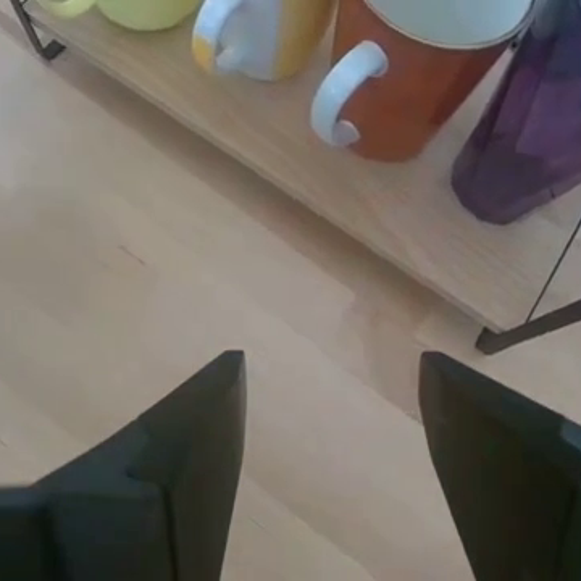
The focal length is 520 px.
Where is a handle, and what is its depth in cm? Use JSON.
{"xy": [362, 65], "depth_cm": 24.8}
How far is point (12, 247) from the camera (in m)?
0.36
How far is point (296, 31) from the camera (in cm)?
30.7
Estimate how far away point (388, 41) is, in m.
0.24
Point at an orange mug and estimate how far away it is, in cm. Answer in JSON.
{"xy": [418, 49], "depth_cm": 24.2}
